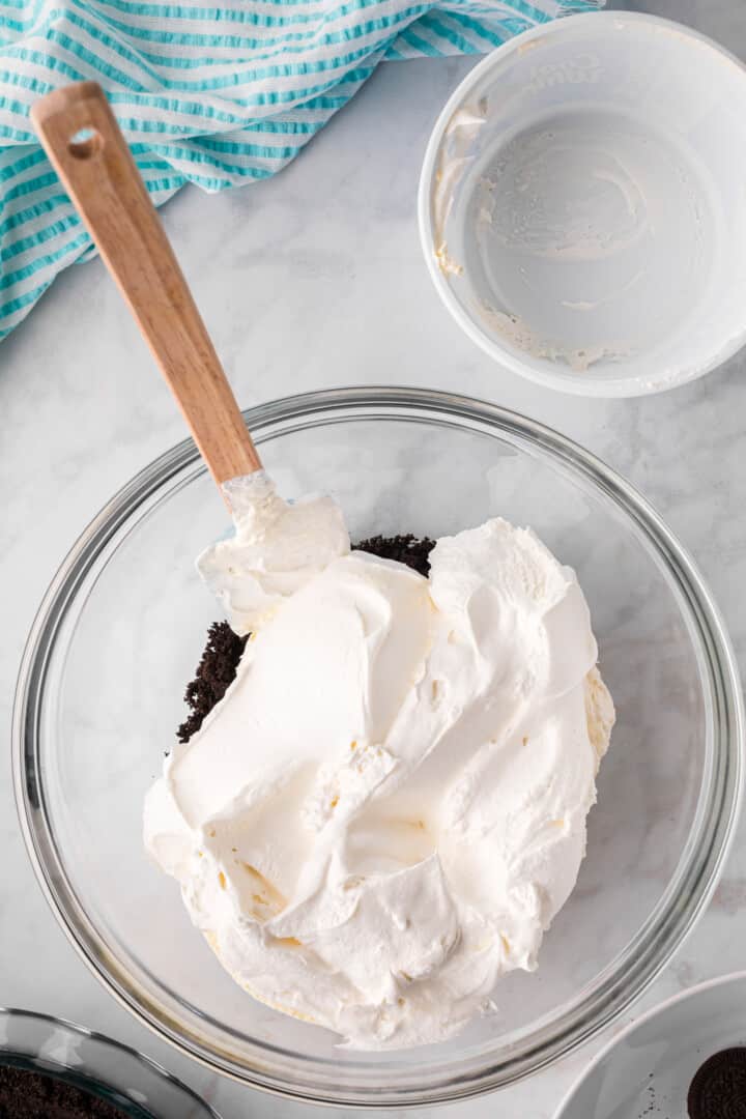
range the surface at (453, 711) to the wooden spatula handle at pixel (142, 266): 198 mm
the swirl of whipped cream distance from lens: 565 mm
the wooden spatula handle distance to camera: 494 mm
